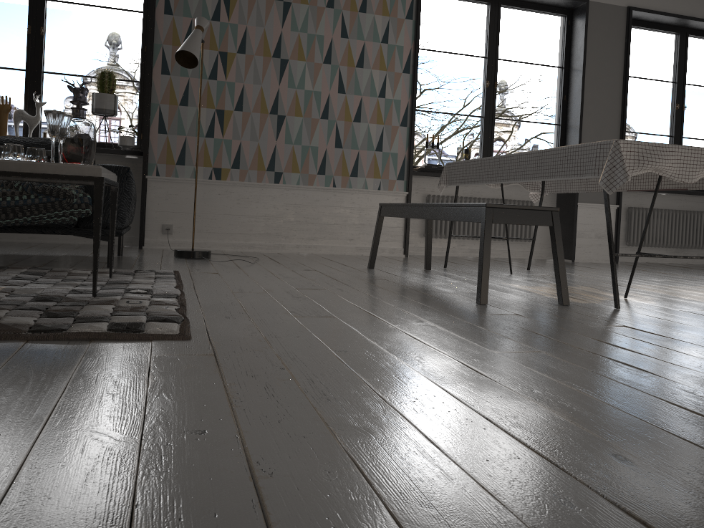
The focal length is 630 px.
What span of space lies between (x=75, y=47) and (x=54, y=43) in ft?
3.32

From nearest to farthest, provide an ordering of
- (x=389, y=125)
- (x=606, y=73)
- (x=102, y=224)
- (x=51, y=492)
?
1. (x=51, y=492)
2. (x=102, y=224)
3. (x=389, y=125)
4. (x=606, y=73)

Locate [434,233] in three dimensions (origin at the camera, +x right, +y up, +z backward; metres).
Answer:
(0.80, 0.29, -6.12)

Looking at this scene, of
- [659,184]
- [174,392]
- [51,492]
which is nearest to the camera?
[51,492]

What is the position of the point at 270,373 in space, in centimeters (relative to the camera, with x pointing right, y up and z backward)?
(-19, -25, -148)

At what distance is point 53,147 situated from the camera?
2577 millimetres

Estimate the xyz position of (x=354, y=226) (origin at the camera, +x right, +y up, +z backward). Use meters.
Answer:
(0.03, 0.34, -5.70)

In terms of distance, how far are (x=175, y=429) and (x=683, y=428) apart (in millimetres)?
953

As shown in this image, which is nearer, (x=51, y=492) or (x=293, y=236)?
(x=51, y=492)

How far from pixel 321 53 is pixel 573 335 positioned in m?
4.03

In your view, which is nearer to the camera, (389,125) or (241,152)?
(241,152)

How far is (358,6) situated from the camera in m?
5.52

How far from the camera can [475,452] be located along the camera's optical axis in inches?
42.2

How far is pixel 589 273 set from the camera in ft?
16.4

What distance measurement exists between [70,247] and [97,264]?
2.84 m

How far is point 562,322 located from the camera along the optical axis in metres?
2.48

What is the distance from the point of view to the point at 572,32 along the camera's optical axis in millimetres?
6325

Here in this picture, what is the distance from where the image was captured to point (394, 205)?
13.3ft

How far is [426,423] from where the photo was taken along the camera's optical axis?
1.20 metres

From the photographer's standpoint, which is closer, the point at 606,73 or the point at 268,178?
the point at 268,178

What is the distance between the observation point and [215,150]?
17.4ft

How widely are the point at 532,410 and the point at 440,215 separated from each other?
6.98 feet

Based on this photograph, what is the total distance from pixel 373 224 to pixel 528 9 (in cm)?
275
